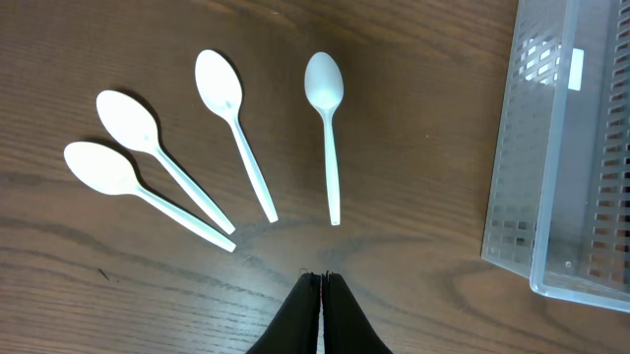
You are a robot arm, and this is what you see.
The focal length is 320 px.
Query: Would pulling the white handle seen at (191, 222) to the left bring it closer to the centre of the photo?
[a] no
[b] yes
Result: a
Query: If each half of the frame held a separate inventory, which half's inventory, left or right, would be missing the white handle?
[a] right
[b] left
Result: a
